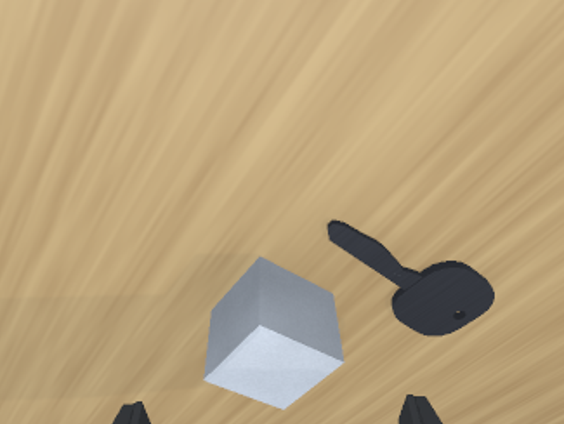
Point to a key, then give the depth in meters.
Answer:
(424, 289), 0.134 meters

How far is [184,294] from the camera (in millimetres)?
136

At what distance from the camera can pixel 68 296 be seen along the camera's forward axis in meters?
0.135

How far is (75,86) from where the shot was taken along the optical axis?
99mm

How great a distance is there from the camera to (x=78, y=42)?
9.4cm

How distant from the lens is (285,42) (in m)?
0.096

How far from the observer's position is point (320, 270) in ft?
0.432

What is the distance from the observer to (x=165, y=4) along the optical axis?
9.1cm

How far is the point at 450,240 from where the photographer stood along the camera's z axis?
127 mm

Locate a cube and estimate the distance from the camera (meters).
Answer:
(273, 336), 0.108 meters

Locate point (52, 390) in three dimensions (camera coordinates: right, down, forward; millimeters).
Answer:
(-81, 63, 161)

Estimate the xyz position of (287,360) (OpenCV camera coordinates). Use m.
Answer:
(0.001, 0.037, 0.114)
